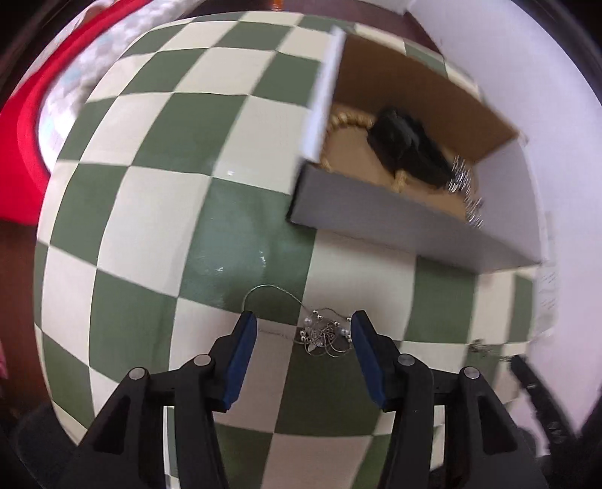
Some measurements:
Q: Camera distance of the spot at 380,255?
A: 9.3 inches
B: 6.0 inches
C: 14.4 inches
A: B
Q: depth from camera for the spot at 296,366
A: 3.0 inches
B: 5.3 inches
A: B
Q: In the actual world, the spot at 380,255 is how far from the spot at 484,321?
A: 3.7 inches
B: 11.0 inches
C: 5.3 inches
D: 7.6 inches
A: C
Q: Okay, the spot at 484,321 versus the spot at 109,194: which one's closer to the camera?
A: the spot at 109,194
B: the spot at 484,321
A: A
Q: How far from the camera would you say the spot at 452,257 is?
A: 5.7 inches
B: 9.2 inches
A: A
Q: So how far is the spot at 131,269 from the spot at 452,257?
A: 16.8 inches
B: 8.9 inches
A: B
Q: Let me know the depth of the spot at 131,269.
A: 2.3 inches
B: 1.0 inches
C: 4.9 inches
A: C
